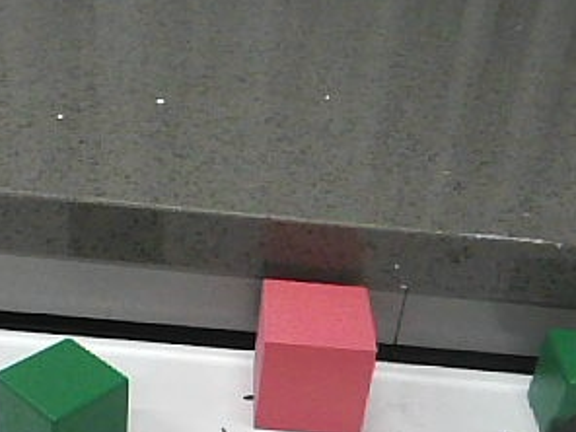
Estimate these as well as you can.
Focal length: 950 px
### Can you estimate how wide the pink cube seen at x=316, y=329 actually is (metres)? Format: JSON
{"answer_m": 0.061}

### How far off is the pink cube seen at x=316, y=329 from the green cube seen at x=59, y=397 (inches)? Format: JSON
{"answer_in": 5.4}

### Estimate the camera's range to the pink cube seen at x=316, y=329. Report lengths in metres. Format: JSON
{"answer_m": 0.502}

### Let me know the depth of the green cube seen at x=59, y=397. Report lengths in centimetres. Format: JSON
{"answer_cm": 45.6}

